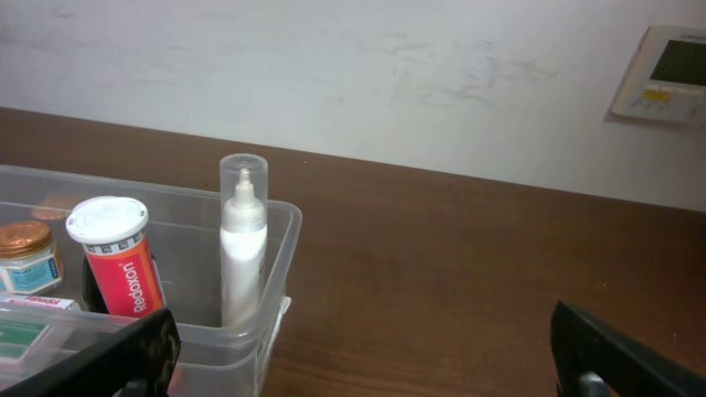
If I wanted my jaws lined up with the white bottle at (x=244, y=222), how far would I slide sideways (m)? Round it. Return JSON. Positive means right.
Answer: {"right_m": -0.07}
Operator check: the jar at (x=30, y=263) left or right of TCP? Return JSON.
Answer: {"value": "left"}
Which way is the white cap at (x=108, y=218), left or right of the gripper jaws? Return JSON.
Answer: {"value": "left"}
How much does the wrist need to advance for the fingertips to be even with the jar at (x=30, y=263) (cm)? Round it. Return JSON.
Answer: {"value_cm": 16}
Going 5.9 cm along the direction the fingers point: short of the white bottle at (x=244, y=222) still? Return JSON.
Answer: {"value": true}
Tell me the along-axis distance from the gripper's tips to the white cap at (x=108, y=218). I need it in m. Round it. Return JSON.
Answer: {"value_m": 0.09}
